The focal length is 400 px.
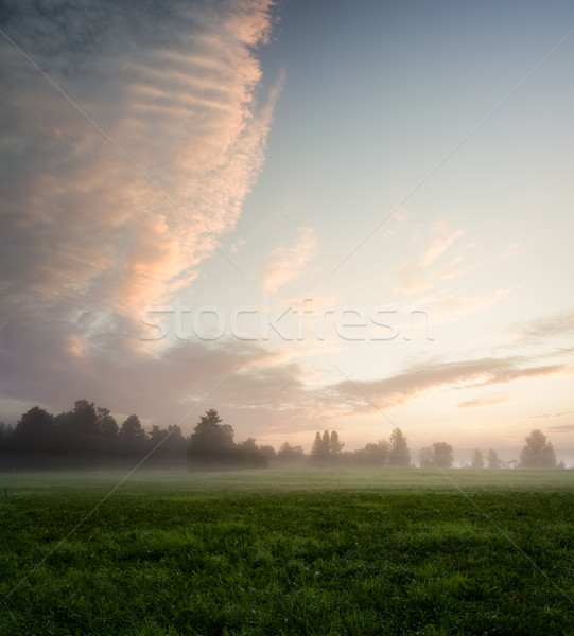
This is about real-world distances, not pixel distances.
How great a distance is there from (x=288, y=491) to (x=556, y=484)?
29377 mm

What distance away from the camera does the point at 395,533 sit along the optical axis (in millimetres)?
13578

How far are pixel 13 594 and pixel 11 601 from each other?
449mm

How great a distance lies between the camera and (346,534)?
13.6 m

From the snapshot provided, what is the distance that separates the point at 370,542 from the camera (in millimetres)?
12578

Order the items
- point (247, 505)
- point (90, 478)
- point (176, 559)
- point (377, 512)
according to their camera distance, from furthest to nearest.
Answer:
1. point (90, 478)
2. point (247, 505)
3. point (377, 512)
4. point (176, 559)

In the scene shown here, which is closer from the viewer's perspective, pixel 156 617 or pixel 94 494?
pixel 156 617

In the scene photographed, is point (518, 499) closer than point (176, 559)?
No

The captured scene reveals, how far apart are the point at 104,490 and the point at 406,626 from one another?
126 feet

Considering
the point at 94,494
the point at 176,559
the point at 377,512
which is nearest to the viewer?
the point at 176,559

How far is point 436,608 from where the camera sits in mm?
7977

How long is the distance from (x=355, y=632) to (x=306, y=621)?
3.08 ft

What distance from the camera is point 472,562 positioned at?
10.5 metres

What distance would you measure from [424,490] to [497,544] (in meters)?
22.6

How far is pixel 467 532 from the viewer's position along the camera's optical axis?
13.5m

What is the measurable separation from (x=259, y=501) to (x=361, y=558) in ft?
46.0

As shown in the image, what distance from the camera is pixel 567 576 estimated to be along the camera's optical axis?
31.3ft

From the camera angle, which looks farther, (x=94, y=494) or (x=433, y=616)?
(x=94, y=494)

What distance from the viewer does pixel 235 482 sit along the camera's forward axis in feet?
172

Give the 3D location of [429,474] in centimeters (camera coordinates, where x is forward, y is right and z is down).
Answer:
(7888, 2783, 3064)

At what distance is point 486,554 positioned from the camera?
1120 cm

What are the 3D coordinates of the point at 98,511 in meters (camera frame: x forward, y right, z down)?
(20.27, -9.50, 9.74)

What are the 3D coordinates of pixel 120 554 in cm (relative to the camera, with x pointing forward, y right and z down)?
(1211, -501, 713)
